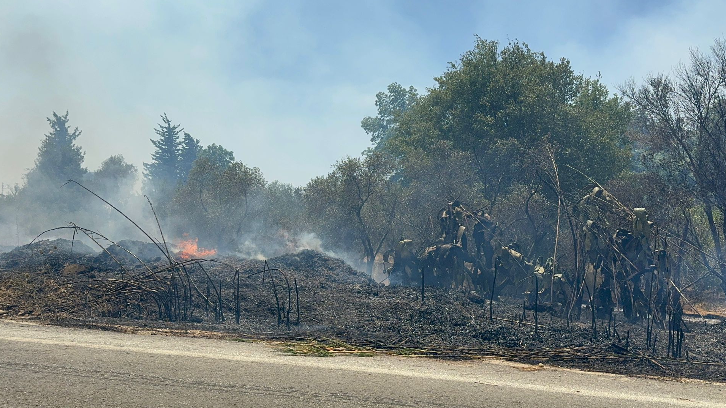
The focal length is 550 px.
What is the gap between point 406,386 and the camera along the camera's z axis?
727 centimetres

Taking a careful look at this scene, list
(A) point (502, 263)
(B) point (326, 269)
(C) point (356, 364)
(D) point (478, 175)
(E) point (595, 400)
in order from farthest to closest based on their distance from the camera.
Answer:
(D) point (478, 175) → (B) point (326, 269) → (A) point (502, 263) → (C) point (356, 364) → (E) point (595, 400)

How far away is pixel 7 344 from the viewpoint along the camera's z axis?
883 cm

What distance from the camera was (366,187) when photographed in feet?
112

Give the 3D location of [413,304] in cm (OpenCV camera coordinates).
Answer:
(131, 264, 1442)

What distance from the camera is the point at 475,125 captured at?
109 ft

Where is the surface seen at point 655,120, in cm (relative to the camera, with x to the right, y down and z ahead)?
(1177, -336, 2203)

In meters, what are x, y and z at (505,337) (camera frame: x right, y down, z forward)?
(2.80, 2.63, 10.81)

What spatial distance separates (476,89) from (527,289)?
1865 centimetres

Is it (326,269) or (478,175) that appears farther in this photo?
(478,175)

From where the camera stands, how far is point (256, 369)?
25.8 ft

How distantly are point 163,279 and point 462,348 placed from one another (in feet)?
27.4

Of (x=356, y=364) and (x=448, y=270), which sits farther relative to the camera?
(x=448, y=270)

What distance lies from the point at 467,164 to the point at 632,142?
8.68m

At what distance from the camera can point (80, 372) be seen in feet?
24.3

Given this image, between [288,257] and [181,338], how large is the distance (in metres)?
16.6

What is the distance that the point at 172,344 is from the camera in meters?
9.40

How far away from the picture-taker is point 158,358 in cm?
827

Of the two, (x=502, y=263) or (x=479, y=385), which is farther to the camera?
(x=502, y=263)

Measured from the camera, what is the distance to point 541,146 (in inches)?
1103

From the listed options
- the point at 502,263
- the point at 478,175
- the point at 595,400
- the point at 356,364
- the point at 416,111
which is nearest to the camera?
the point at 595,400

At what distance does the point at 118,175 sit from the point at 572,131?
6465 cm

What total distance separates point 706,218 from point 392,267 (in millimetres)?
14147
